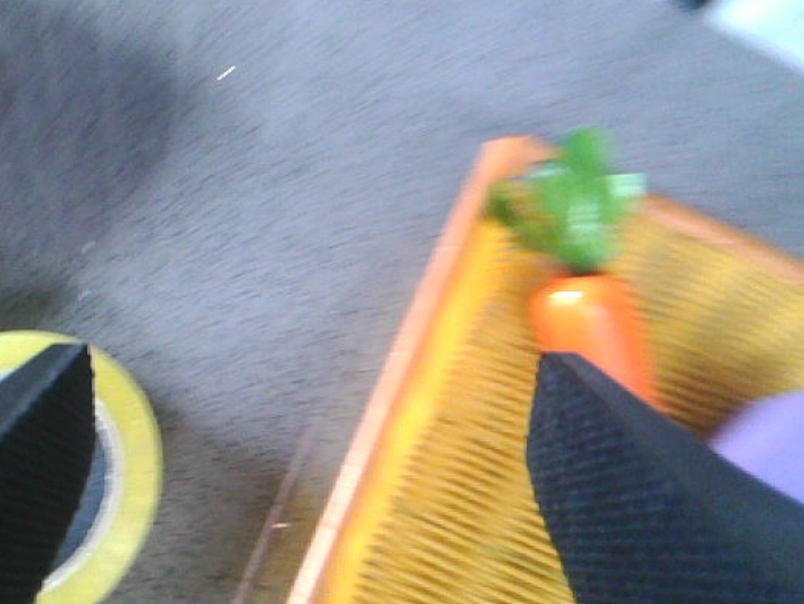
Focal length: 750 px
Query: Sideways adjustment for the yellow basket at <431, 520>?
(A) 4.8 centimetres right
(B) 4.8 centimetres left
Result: (A)
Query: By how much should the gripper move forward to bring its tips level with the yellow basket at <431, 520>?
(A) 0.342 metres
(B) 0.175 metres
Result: (B)
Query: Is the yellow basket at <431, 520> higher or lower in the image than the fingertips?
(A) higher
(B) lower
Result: (B)
